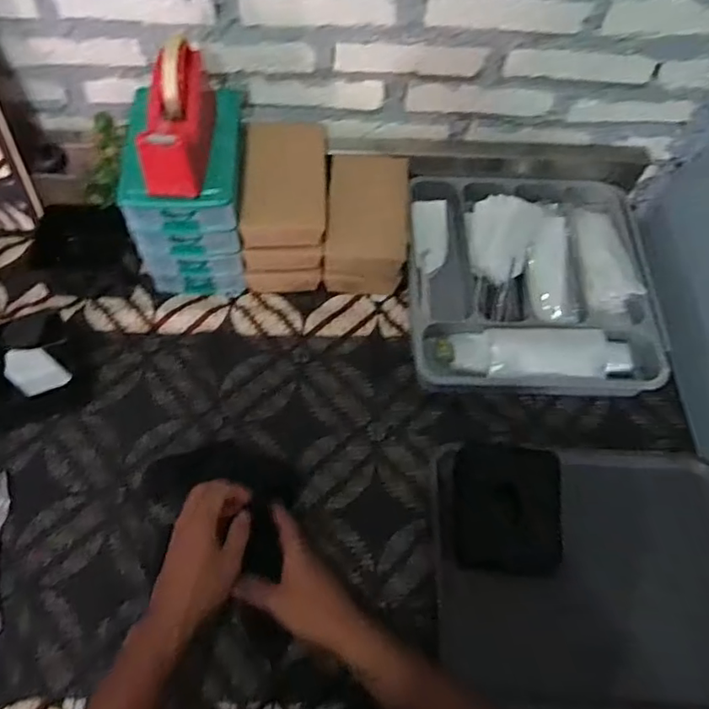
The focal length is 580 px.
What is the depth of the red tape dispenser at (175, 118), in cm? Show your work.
Opposite edges: (185, 38), (162, 198)
Real size ≈ 18.4 cm
Size in the image = √((185 - 162)² + (198 - 38)²) = 162 px
Distance from the camera = focal length × real size / size in the image = 580 × 18.4 / 162 = 65.9 cm
